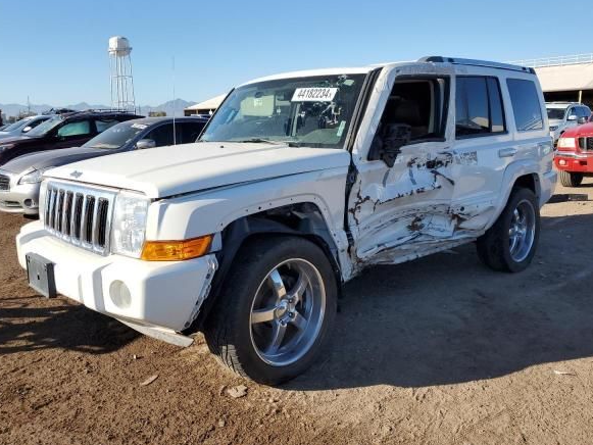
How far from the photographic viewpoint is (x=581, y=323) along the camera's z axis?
4.24m

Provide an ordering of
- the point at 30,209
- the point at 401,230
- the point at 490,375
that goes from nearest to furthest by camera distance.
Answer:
the point at 490,375
the point at 401,230
the point at 30,209

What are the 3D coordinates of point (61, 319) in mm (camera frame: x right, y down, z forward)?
(-1868, 775, 4237)

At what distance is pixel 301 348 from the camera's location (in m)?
3.44

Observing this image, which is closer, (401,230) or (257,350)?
(257,350)

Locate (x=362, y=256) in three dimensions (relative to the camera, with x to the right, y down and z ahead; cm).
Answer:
(48, 25, 385)

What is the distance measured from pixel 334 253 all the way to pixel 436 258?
2843 millimetres

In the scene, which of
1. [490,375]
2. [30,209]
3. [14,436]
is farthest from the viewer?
[30,209]

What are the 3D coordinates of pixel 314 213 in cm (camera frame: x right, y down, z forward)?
(12, -6, 350)

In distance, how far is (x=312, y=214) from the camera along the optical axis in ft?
11.5

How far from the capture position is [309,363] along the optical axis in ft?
11.2

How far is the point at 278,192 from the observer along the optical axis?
125 inches

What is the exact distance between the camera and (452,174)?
4512 mm

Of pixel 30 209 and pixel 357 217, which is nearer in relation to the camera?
pixel 357 217

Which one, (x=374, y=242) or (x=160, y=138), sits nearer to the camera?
(x=374, y=242)

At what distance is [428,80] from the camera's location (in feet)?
14.7

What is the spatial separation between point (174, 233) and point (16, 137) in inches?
430

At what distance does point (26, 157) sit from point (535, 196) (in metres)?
7.35

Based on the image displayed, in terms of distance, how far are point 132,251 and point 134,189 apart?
0.34m

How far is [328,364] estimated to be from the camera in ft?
11.7

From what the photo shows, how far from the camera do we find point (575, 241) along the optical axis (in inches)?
267

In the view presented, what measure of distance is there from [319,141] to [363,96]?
466 millimetres

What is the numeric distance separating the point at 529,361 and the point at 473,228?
5.20 ft
